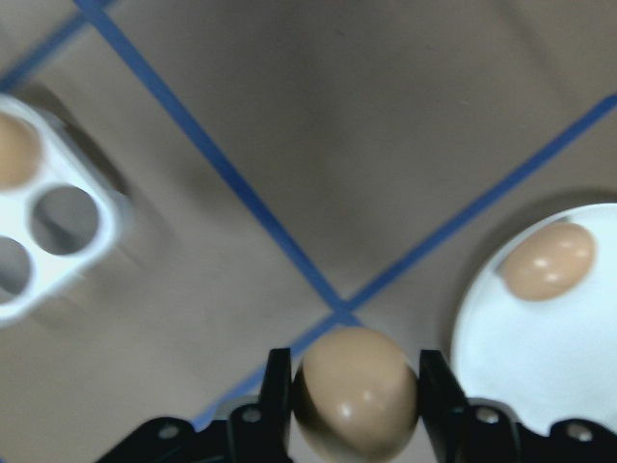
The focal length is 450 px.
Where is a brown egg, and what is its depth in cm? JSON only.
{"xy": [553, 259], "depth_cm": 26.7}
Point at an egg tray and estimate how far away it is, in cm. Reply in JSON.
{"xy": [63, 217], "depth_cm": 25.9}
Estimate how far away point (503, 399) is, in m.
0.314
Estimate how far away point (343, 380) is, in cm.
13.2
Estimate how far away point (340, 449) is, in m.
0.131
